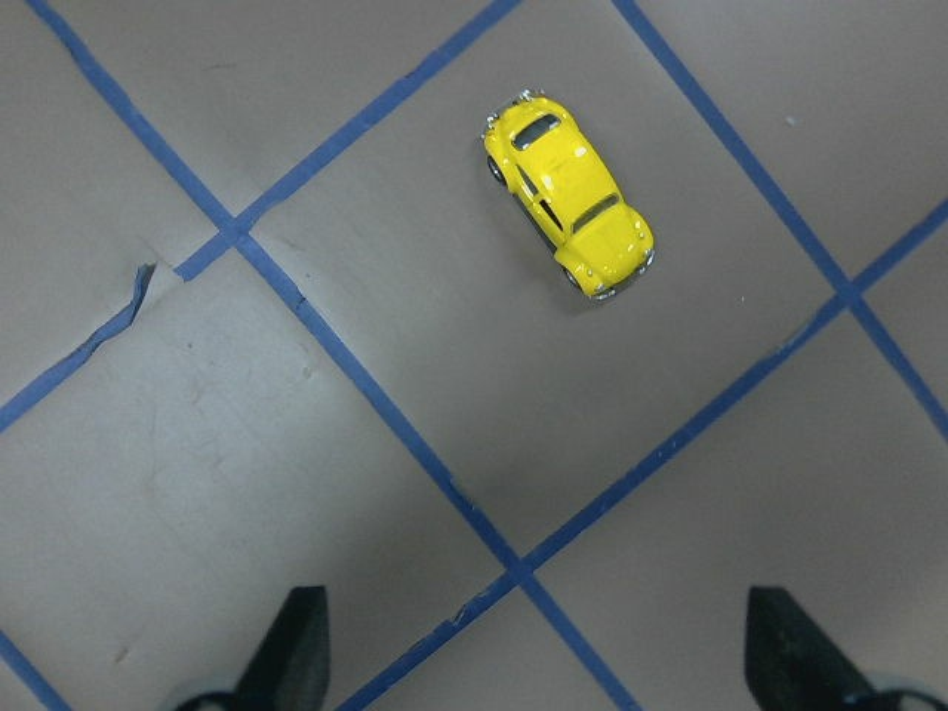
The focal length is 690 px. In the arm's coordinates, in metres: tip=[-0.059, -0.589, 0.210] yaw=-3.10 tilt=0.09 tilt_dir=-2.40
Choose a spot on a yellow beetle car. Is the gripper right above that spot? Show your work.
Yellow beetle car: at (541, 156)
Going straight down, the gripper lands at: (472, 444)
Offset right in the image ≈ 0.034 m
Offset up in the image ≈ 0.150 m
Image right, in the arm's axes = (cos(yaw), sin(yaw)) = (cos(-3.10), sin(-3.10)) = (-0.999, -0.042)
Image up, in the arm's axes = (-sin(yaw), cos(yaw)) = (0.042, -0.999)
Move = offset right * image right + offset up * image up = 0.034 * (-0.999, -0.042) + 0.150 * (0.042, -0.999) = (-0.028, -0.151) m
New position = tip + move = (-0.059, -0.589) + (-0.028, -0.151) = (-0.087, -0.740) m
Length of the move = sqrt((-0.028)^2 + (-0.151)^2) = 0.154 m
Lined up (within 0.02 m)? 0.154 >= 0.02, so no
